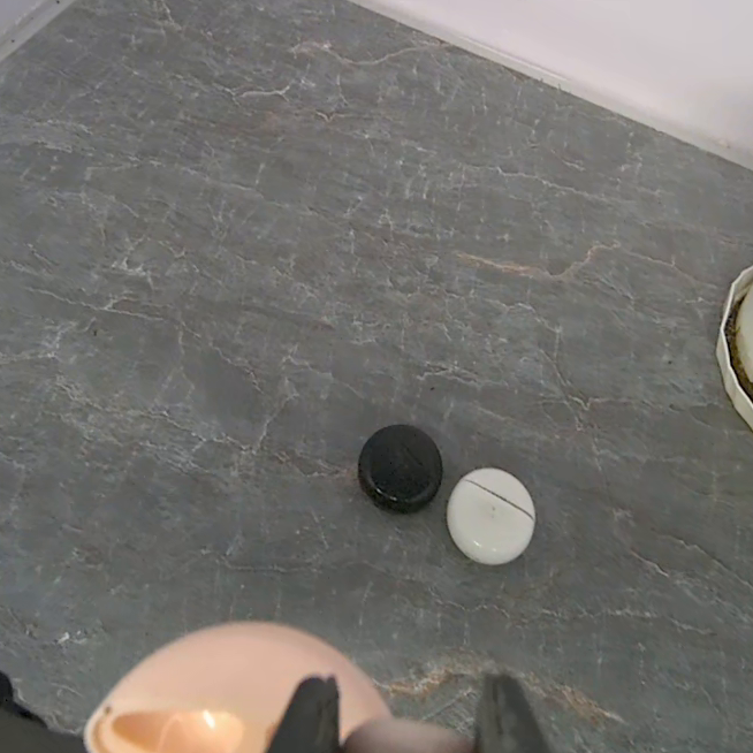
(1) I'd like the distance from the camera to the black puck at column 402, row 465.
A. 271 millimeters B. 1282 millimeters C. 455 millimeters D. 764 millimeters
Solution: C
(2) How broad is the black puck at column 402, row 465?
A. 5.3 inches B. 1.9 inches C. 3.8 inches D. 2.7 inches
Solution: B
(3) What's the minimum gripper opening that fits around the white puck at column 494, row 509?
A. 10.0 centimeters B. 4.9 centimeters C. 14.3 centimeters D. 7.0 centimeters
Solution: B
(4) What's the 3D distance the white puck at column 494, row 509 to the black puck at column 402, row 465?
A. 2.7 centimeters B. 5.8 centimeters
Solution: B
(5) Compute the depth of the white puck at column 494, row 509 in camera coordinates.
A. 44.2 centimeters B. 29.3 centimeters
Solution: A
